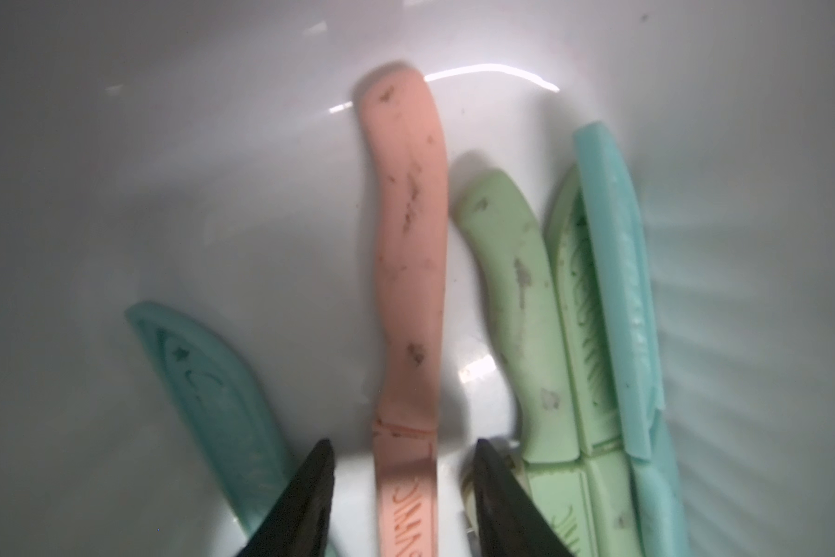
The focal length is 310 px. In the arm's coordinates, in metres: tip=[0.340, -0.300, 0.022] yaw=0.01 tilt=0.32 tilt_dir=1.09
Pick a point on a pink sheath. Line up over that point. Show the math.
Pink sheath: at (396, 107)
Spot straight below the gripper: (401, 454)
Offset right in the image ≈ -0.002 m
Offset up in the image ≈ 0.089 m
Image right, in the arm's axes = (cos(yaw), sin(yaw)) = (cos(0.01), sin(0.01)) = (1.000, 0.010)
Image up, in the arm's axes = (-sin(yaw), cos(yaw)) = (-0.010, 1.000)
Move = offset right × image right + offset up × image up = -0.002 × (1.000, 0.010) + 0.089 × (-0.010, 1.000) = (-0.003, 0.089) m
New position = tip + move = (0.340, -0.300) + (-0.003, 0.089) = (0.337, -0.211) m
Length of the move = √((-0.003)² + 0.089²) = 0.089 m
Lined up before the move (within 0.02 m)? 0.089 ≥ 0.02, so no
